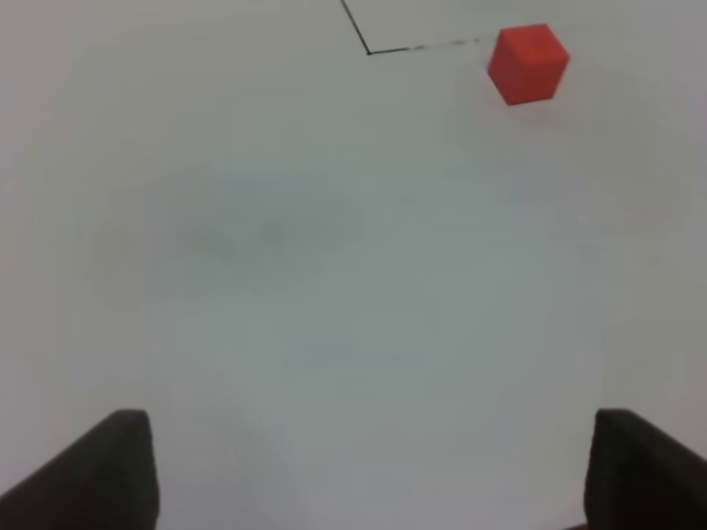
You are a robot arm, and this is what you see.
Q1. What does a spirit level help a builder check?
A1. It helps check whether a surface is perfectly horizontal or vertical.

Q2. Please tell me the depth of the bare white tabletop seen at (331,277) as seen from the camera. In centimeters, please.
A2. 41.3 cm

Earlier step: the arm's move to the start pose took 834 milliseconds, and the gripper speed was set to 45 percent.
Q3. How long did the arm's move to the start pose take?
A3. The move to the start pose took 834 milliseconds.

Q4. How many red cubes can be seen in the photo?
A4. One

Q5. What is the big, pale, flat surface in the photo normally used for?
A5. Putting things on

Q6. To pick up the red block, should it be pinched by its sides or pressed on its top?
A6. Sides

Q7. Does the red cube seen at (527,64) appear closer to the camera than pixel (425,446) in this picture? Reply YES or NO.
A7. NO

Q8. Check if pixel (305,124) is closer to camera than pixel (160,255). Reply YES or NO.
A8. NO

